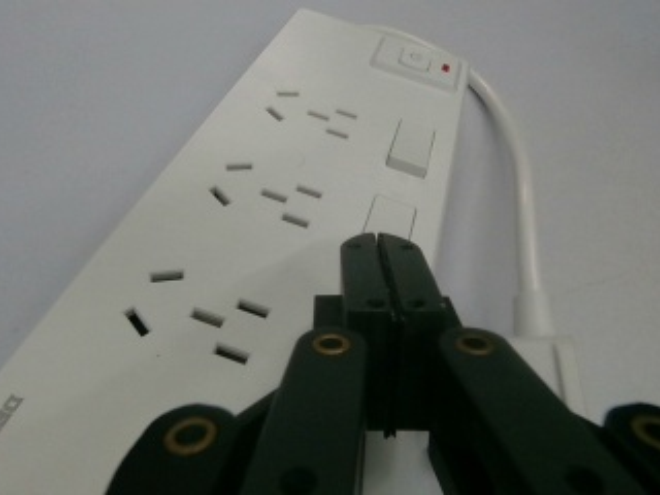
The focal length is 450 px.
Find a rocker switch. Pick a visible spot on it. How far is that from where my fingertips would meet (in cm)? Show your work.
Where the fingertips would meet: at (368, 277), depth ≈ 11.4 cm
Rocker switch: at (390, 219), depth ≈ 13.6 cm
Ahead = object depth − fingertip depth = 13.6 − 11.4 = 2.2 cm
Right of the fingertips ≈ 0.9 cm
Down from the fingertips ≈ -1.6 cm
Distance = √(ahead² + right² + down²) = √(2.2² + 0.9² + (-1.6)²) = 2.9 cm
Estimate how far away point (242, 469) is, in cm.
5.8
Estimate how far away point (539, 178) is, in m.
0.201
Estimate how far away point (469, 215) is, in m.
0.179
